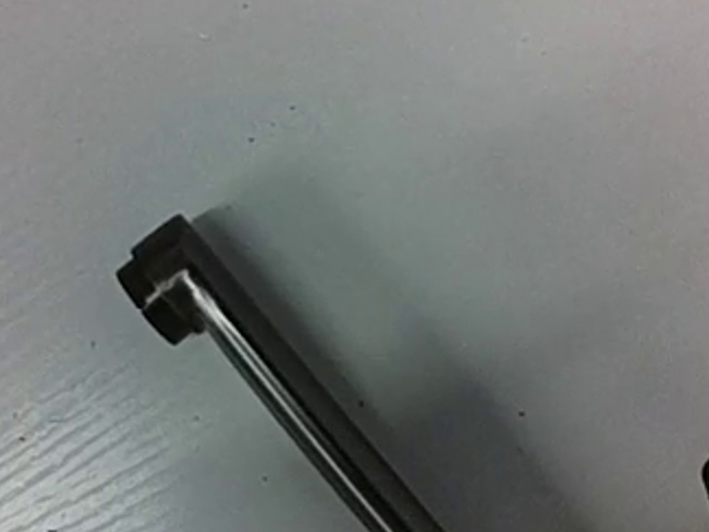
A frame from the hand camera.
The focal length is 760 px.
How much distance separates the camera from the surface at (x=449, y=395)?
Approximately 7.8 inches.
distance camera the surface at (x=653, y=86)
Approximately 8.6 inches.
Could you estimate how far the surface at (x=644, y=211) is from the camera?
Approximately 8.3 inches.
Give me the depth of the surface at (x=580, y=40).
Approximately 8.5 inches.
